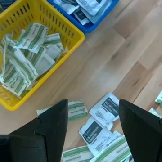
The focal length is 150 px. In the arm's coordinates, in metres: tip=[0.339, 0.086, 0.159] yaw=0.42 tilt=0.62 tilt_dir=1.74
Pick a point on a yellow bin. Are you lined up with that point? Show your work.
Yellow bin: at (21, 58)
Going straight down, the gripper lands at: (71, 114)
Gap right in the picture ≈ -0.081 m
Gap up in the picture ≈ 0.080 m
Picture right, in the arm's axes = (cos(yaw), sin(yaw)) = (cos(0.42), sin(0.42)) = (0.913, 0.408)
Picture up, in the arm's axes = (-sin(yaw), cos(yaw)) = (-0.408, 0.913)
Move = gap right × picture right + gap up × picture up = -0.081 × (0.913, 0.408) + 0.080 × (-0.408, 0.913) = (-0.107, 0.040) m
Goal = tip + move = (0.339, 0.086) + (-0.107, 0.040) = (0.232, 0.126) m
Length of the move = √((-0.107)² + 0.040²) = 0.114 m
Lined up (within 0.02 m)? 0.114 ≥ 0.02, so no
